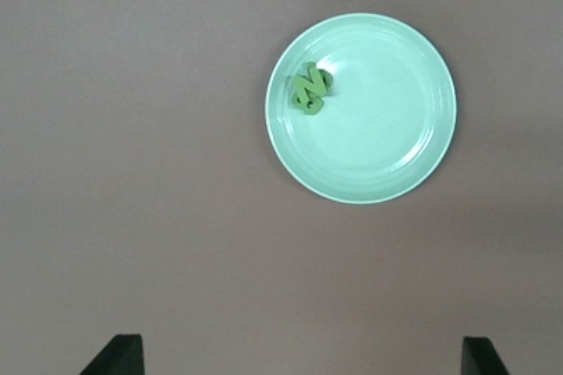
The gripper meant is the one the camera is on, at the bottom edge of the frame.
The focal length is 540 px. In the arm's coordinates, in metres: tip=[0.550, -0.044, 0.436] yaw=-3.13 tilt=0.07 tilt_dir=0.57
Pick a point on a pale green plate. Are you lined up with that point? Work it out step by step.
Pale green plate: at (379, 135)
Spot straight below the gripper: (351, 169)
Error right in the picture ≈ 0.031 m
Error up in the picture ≈ 0.037 m
Picture right, in the arm's axes = (cos(yaw), sin(yaw)) = (cos(-3.13), sin(-3.13)) = (-1.000, -0.012)
Picture up, in the arm's axes = (-sin(yaw), cos(yaw)) = (0.012, -1.000)
Move = error right × picture right + error up × picture up = 0.031 × (-1.000, -0.012) + 0.037 × (0.012, -1.000) = (-0.031, -0.037) m
New position = tip + move = (0.550, -0.044) + (-0.031, -0.037) = (0.519, -0.081) m
Length of the move = √((-0.031)² + (-0.037)²) = 0.048 m
Lined up (within 0.02 m)? 0.048 ≥ 0.02, so no
